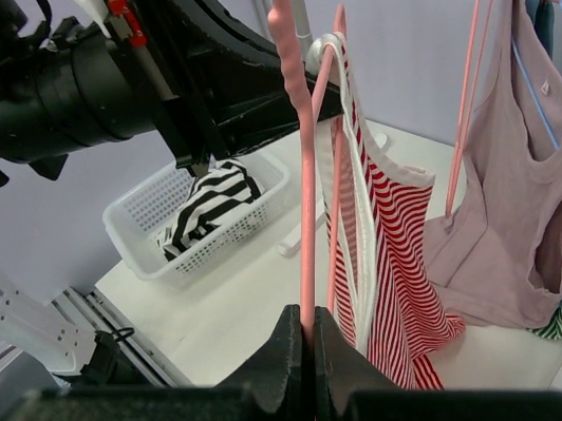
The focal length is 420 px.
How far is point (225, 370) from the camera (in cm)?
70.3
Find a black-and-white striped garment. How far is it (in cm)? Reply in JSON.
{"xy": [226, 189], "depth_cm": 84.7}
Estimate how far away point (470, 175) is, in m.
0.705
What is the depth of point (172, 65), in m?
0.202
